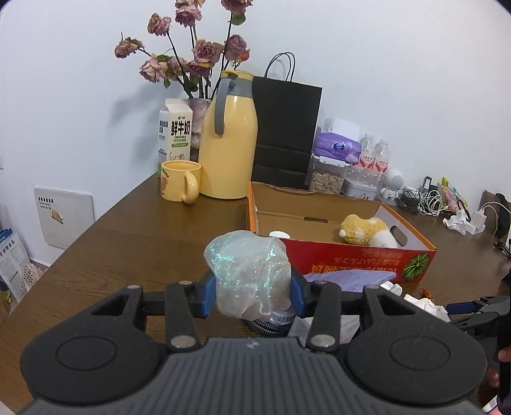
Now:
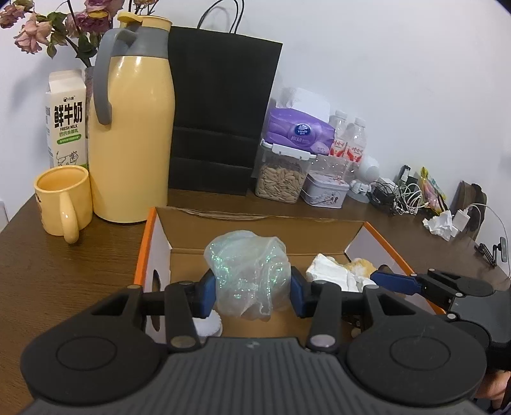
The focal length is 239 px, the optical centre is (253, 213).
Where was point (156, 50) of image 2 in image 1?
[246, 93]
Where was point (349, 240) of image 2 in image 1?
[371, 214]
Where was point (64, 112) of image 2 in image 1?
[178, 126]
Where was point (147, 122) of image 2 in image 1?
[244, 136]
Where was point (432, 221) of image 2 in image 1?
[450, 219]
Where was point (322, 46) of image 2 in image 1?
[351, 85]
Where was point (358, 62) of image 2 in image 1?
[379, 95]
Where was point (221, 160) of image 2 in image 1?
[285, 167]
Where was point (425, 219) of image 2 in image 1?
[444, 219]
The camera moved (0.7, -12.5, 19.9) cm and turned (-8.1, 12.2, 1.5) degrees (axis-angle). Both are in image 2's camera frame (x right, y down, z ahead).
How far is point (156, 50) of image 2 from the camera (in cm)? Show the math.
Match in image 1: (246, 93)
Lens distortion: too large to triangulate
Depth ≈ 25.1 cm
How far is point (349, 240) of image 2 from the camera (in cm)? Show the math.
Match in image 1: (371, 214)
Lens distortion: too large to triangulate
Depth ≈ 38.3 cm
